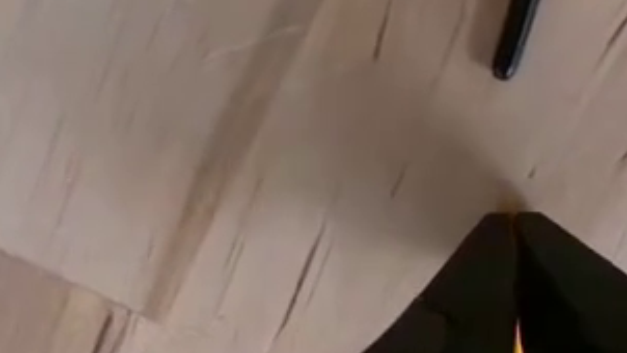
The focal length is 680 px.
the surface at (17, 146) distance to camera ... 10.9 centimeters
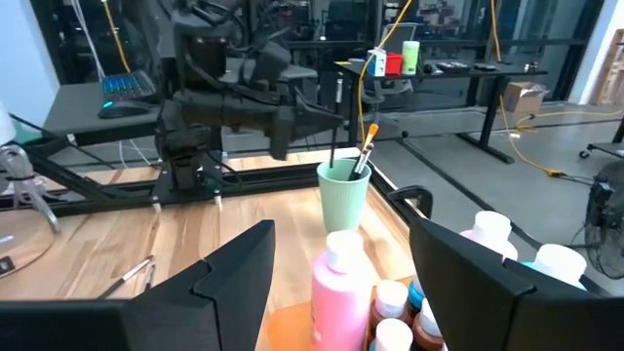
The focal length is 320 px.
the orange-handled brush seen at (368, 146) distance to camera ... 48.7 centimeters
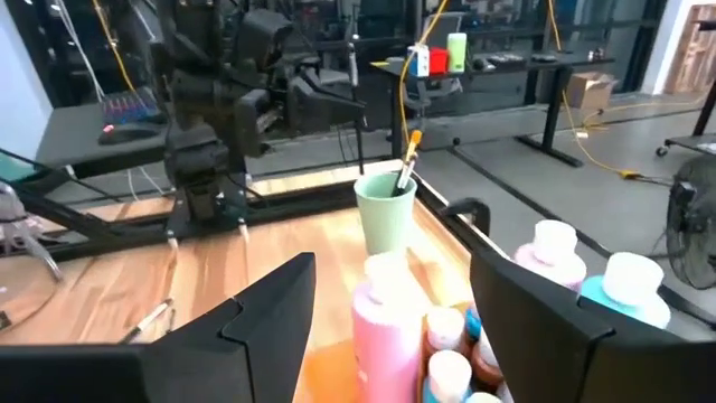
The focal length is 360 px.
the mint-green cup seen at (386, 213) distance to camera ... 45.9 centimeters
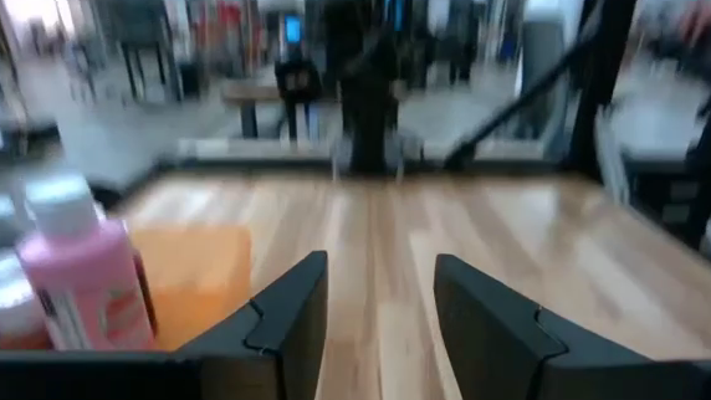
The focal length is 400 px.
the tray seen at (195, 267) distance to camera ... 38.6 centimeters
